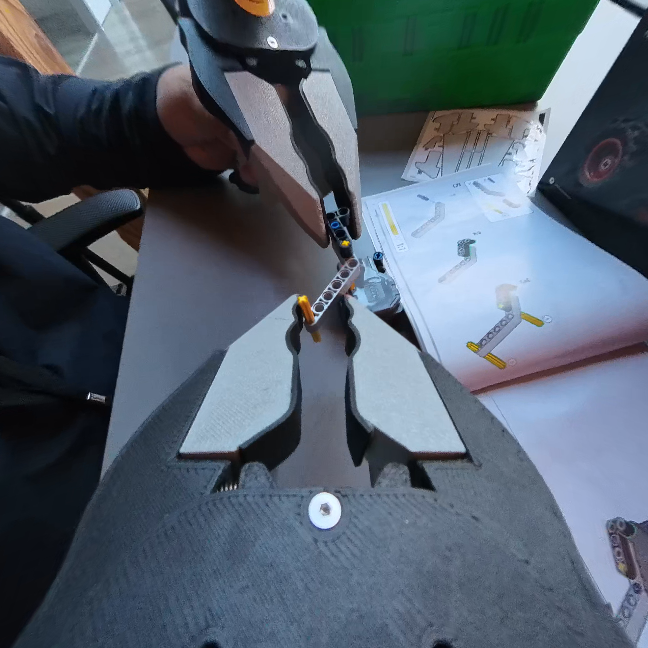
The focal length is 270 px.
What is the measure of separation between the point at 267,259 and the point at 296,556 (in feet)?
0.730

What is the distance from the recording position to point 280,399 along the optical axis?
3.01 inches

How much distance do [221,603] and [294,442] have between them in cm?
3.7

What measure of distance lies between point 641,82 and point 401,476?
9.45 inches

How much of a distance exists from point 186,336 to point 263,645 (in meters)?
0.211

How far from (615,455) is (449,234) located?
0.552ft

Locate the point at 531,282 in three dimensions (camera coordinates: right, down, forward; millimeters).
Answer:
(131, -26, 171)

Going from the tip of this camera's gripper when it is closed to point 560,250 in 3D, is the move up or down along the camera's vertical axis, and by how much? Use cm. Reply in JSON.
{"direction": "up", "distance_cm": 3.5}

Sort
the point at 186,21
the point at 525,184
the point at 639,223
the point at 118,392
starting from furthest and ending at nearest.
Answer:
the point at 525,184, the point at 118,392, the point at 639,223, the point at 186,21

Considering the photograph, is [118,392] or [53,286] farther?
[53,286]

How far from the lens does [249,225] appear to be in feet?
0.856

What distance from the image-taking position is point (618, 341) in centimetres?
15.1

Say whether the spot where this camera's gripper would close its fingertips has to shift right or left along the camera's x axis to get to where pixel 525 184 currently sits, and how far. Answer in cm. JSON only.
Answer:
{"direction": "right", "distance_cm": 17.2}

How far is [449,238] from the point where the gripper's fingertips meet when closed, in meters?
0.130

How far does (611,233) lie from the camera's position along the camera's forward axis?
183mm

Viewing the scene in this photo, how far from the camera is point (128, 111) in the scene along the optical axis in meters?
0.234

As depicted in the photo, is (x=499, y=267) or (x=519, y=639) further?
(x=499, y=267)

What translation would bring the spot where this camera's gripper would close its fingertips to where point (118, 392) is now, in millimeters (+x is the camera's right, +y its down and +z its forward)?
(-155, 66, 53)

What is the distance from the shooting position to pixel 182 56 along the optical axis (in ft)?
1.504

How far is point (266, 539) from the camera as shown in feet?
0.151

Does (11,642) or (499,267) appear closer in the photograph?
(499,267)

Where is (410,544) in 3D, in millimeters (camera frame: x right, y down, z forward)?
(14, 37, 46)

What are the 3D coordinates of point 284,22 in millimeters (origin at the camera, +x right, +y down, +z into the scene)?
(-23, -174, 157)

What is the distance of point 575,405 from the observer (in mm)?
154

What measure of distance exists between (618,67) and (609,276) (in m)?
0.117

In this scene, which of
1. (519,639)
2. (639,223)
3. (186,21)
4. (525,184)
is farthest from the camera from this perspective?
(525,184)

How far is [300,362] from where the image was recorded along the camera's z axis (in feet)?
0.636
